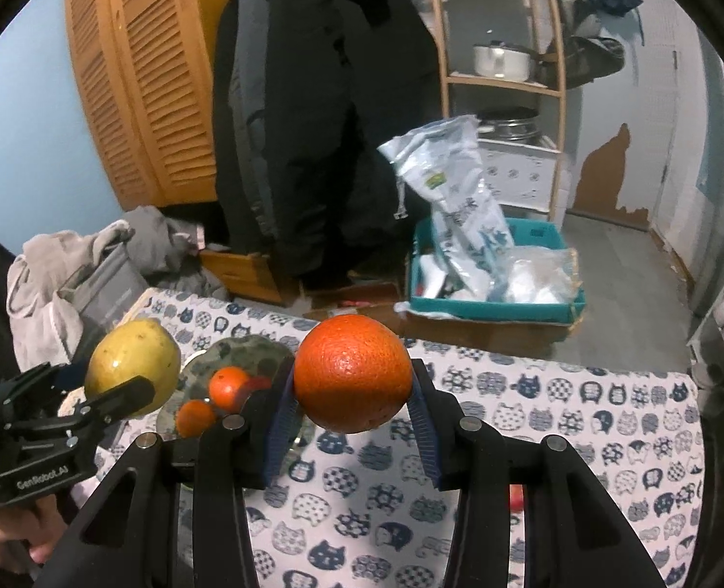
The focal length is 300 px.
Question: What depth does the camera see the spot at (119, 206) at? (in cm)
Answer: 96.0 centimeters

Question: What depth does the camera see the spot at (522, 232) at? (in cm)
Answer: 64.6 centimeters

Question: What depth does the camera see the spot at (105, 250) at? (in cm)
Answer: 60.1 centimeters

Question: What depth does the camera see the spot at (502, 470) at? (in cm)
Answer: 5.5 centimeters

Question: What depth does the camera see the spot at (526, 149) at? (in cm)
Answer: 55.2 centimeters

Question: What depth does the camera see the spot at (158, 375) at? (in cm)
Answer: 14.8 centimeters

